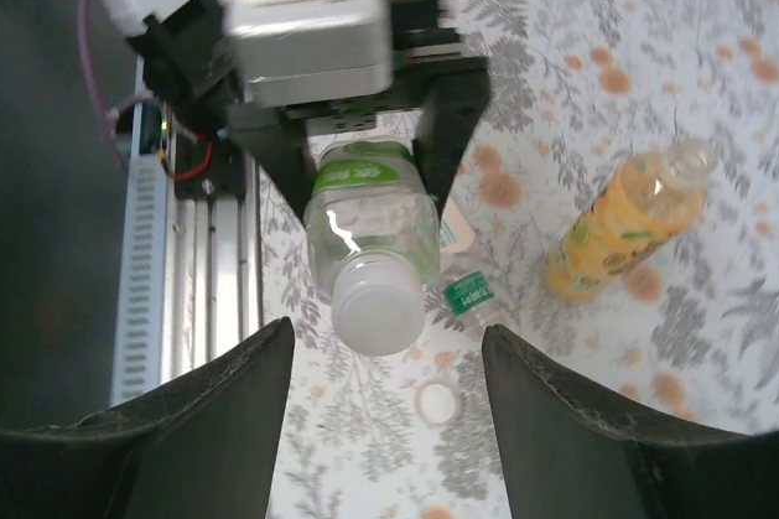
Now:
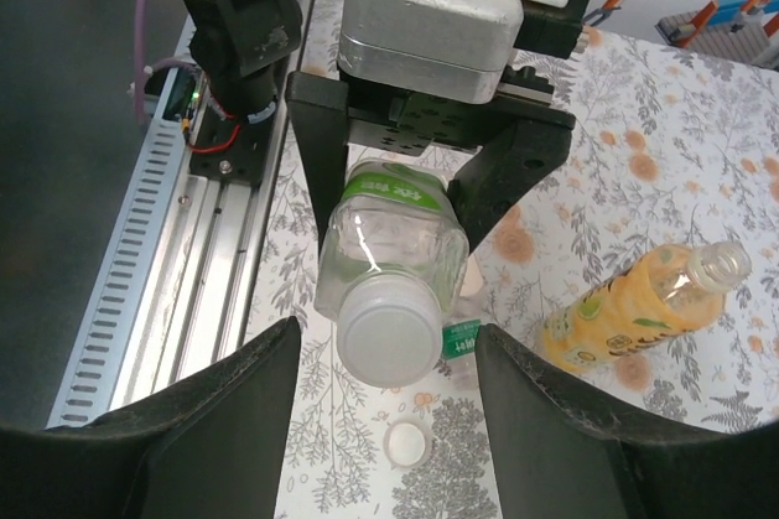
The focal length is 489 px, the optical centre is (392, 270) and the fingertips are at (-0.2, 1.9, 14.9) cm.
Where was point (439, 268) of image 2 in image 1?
[411, 236]
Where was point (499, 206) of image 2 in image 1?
[454, 155]
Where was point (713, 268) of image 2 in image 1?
[681, 168]
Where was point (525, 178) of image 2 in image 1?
[465, 126]
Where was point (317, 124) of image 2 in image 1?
[262, 142]
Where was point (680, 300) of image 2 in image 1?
[665, 206]
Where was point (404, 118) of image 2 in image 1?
[342, 105]
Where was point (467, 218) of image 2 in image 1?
[430, 175]
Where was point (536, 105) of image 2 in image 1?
[447, 59]
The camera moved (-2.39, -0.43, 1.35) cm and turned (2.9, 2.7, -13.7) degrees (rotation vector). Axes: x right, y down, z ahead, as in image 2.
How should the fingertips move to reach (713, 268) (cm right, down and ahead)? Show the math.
Same point in image 1: (681, 168)
Lens distortion: small
With the camera's turn undone = (681, 168) rotated by (-2.9, -2.7, 13.7) degrees = (662, 262)
Disparity in x = 662 - 713 = -51 px
Pixels from centre = 662 - 392 = 270 px
Depth = (focal length * move right - pixels from centre * move ahead) / disparity = (489 * (-2.39) - 270 * 1.35) / (-51) = (-1168.71 - 364.5) / (-51) = -1533.21 / (-51) = 30.1 cm
Right of the camera ~ 20.1 cm
Down from the camera ~ -0.2 cm
Offset = (right, down, depth) - fingertips = (20.1, -0.2, 30.1) - (-0.2, 1.9, 14.9) = (20.3, -2.1, 15.2) cm
Between the fingers? no
